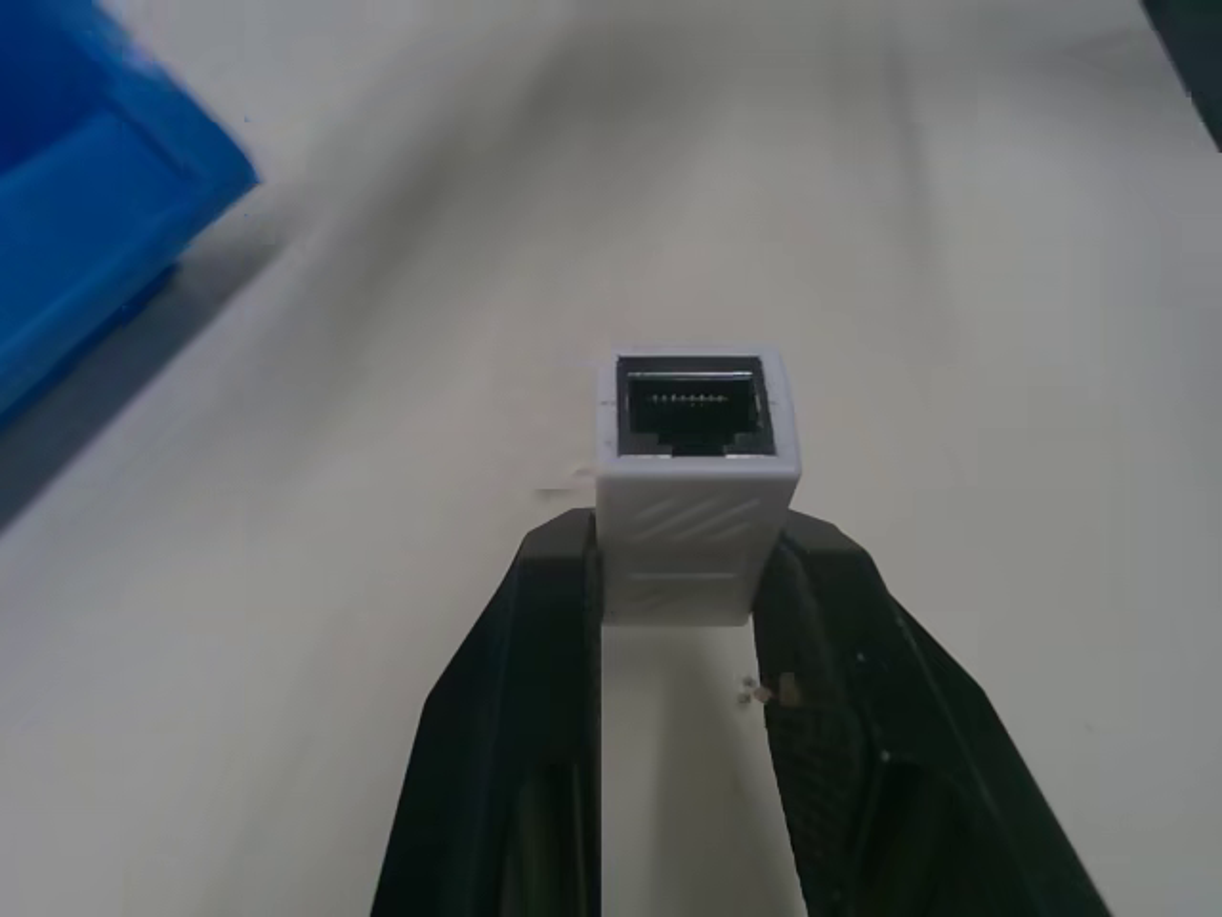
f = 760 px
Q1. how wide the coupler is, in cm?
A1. 2.0 cm.

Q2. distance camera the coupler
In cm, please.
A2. 7.7 cm.

